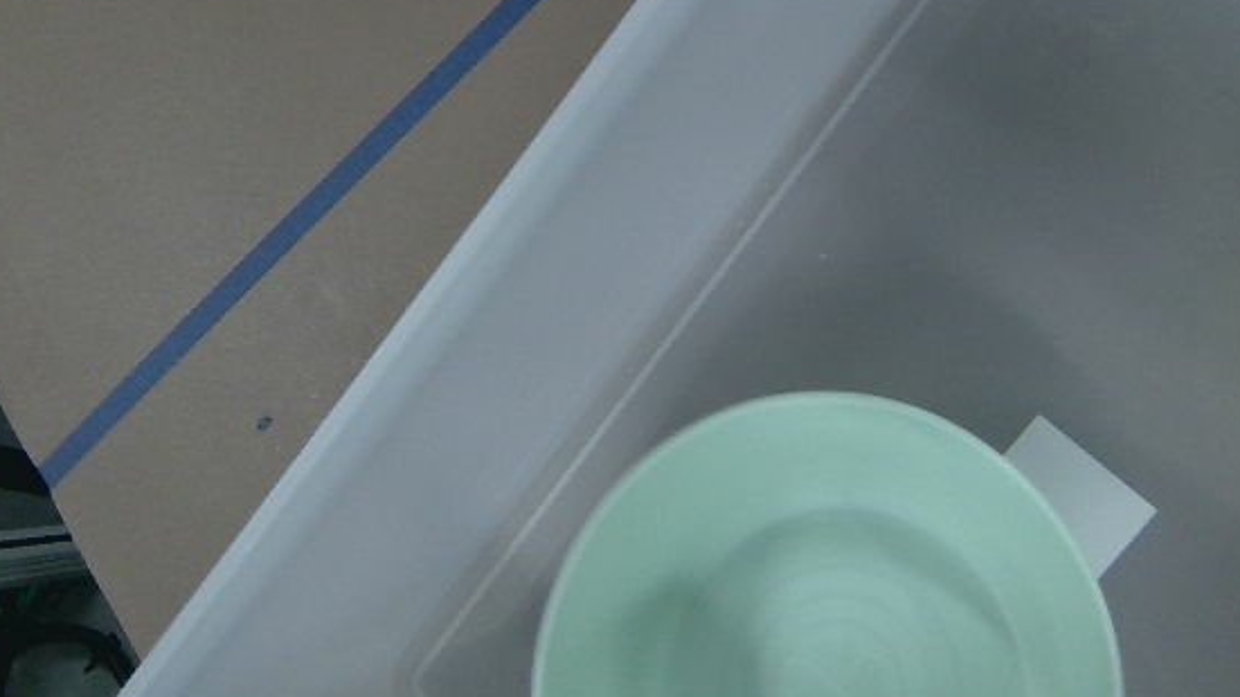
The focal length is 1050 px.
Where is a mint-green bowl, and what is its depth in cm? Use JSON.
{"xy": [815, 556], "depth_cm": 23.8}
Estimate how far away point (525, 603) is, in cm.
29.2
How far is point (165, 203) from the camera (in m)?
0.353
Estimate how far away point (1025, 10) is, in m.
0.281
